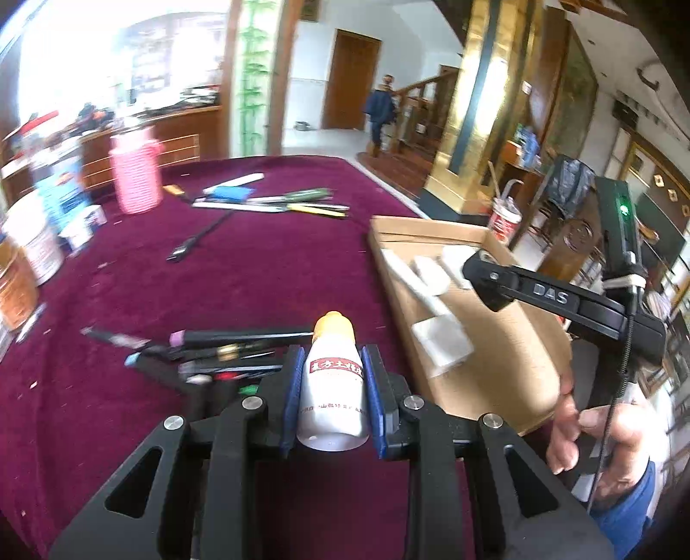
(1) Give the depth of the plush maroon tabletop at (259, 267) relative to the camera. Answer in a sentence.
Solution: In camera coordinates, the plush maroon tabletop at (259, 267) has a depth of 30.2 centimetres.
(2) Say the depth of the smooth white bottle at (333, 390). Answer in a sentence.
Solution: The smooth white bottle at (333, 390) lies at roughly 9.0 centimetres from the camera.
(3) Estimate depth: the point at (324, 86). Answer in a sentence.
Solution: The camera is separated from the point at (324, 86) by 374.3 centimetres.
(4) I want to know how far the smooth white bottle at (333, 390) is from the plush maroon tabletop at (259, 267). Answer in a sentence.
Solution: The 3D distance between the smooth white bottle at (333, 390) and the plush maroon tabletop at (259, 267) comes to 23.5 centimetres.
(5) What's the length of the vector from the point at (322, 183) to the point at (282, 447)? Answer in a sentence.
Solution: From the point at (322, 183) to the point at (282, 447) it is 50.2 centimetres.
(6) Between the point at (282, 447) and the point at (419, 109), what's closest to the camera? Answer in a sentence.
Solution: Out of the point at (282, 447) and the point at (419, 109), closest to the camera is the point at (282, 447).
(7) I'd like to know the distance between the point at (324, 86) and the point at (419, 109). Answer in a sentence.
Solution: The vector from the point at (324, 86) to the point at (419, 109) has a length of 197.1 centimetres.
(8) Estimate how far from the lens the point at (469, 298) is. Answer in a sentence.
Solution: Relative to the camera, the point at (469, 298) sits at a depth of 29.5 centimetres.
